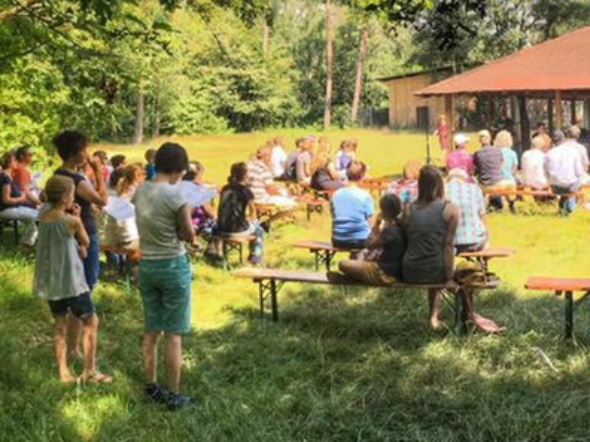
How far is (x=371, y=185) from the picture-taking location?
15657mm

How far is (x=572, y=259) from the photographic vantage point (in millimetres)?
9652

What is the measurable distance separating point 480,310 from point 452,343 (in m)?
1.23

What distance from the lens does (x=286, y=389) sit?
598 centimetres

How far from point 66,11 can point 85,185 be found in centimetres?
138

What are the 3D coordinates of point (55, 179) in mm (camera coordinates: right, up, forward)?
(-1426, 275, 6065)

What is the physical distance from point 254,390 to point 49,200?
67.2 inches

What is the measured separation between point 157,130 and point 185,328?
145 ft

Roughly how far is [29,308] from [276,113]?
152ft

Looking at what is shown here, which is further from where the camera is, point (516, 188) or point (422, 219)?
point (516, 188)

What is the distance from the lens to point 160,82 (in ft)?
145

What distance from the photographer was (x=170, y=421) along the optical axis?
5.41 m

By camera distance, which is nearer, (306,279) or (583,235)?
(306,279)

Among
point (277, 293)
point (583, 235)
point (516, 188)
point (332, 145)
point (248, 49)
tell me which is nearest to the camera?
point (277, 293)

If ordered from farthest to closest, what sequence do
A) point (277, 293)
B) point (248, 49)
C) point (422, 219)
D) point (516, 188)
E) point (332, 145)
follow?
point (248, 49), point (332, 145), point (516, 188), point (277, 293), point (422, 219)

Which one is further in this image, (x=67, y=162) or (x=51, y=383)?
(x=67, y=162)

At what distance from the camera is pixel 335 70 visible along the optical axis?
2411 inches

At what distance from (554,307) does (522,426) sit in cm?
276

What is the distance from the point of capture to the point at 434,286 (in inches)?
266

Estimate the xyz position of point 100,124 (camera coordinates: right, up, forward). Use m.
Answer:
(-2.06, 1.09, 10.61)

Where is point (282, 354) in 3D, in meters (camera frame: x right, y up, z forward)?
(-0.05, -0.94, 6.75)

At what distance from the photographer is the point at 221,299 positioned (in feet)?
28.5

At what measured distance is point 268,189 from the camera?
1267 cm
